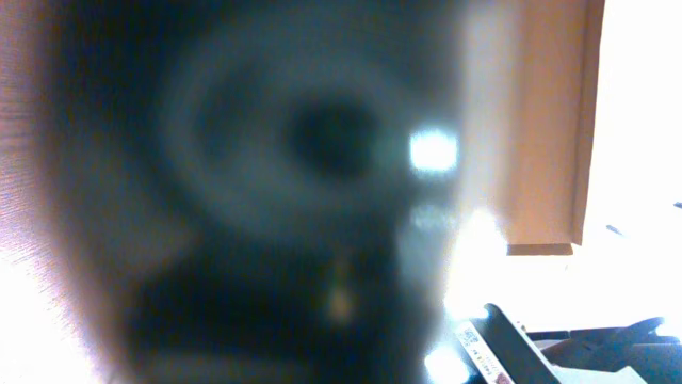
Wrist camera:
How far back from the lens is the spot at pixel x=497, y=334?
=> 137 millimetres
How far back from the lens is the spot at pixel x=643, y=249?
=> 1746 millimetres
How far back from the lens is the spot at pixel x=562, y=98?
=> 866 millimetres
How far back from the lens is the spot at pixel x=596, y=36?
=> 824 millimetres
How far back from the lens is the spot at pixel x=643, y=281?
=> 1688 millimetres
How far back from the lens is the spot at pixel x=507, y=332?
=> 136 millimetres
